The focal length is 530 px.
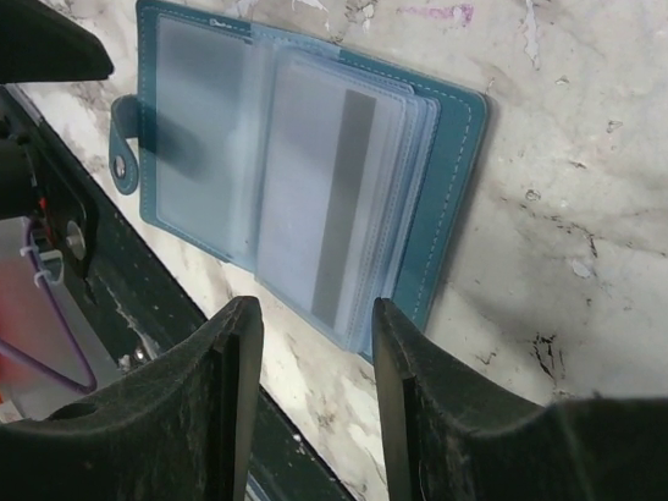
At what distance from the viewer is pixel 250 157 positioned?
209mm

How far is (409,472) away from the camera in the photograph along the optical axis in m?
0.08

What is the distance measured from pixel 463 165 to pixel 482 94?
0.067ft

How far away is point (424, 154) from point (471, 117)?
1.8cm

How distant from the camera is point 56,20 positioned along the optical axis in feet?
0.50

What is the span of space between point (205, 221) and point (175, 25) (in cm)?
8.3

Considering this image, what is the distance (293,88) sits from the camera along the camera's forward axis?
0.603 feet

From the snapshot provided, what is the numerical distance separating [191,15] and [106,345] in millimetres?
290

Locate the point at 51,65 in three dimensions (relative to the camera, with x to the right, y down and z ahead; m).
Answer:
(-0.088, -0.058, 0.163)

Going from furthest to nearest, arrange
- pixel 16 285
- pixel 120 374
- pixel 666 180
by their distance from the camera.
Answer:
pixel 16 285 → pixel 120 374 → pixel 666 180

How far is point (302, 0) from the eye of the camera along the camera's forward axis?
187 millimetres

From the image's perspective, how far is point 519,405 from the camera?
7.4 centimetres

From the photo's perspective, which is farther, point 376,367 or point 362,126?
point 362,126

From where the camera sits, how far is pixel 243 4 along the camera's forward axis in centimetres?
21.0

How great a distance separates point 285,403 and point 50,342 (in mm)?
366

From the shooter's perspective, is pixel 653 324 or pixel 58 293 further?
pixel 58 293

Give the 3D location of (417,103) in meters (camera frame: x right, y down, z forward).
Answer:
(0.024, -0.042, 0.152)

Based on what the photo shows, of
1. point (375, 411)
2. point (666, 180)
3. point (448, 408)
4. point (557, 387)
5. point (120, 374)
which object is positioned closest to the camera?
point (448, 408)

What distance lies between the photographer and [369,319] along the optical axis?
188 millimetres

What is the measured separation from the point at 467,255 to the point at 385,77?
0.06 metres

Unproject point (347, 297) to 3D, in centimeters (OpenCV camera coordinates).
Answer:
(0.5, 1.7, 18.8)

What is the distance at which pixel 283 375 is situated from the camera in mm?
252
